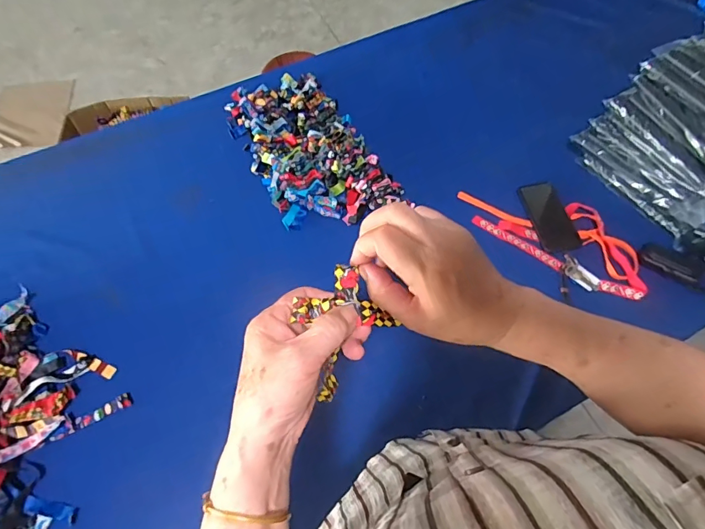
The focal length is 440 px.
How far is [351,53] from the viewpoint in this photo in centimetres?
126.4

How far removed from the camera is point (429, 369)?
0.796 metres

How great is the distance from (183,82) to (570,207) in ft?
6.624

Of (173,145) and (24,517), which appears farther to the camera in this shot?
(173,145)

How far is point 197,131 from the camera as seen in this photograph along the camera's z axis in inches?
40.35

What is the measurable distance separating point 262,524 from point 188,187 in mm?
798

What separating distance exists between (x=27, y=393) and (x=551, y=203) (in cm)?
106.0

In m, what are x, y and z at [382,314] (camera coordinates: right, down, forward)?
(0.025, 0.042, 0.366)

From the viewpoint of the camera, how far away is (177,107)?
1047 millimetres

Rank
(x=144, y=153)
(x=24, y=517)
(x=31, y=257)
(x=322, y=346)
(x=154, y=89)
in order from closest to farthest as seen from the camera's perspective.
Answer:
(x=322, y=346), (x=24, y=517), (x=31, y=257), (x=144, y=153), (x=154, y=89)

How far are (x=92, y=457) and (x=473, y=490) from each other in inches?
28.22

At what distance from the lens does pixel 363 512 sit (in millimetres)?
405

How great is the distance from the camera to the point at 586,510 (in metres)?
0.199

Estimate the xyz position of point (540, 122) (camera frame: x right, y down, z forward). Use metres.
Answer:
(0.446, -0.338, 1.033)

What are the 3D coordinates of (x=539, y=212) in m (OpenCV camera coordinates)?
(0.409, -0.113, 0.950)

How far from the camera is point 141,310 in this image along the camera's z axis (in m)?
0.833

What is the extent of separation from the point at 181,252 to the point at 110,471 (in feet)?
1.331

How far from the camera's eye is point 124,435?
28.86 inches

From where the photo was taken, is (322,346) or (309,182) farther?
(309,182)

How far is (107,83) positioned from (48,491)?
2.196 m

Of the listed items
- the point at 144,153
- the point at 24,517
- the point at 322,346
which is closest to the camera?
the point at 322,346

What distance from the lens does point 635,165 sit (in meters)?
0.921

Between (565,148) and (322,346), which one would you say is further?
(565,148)
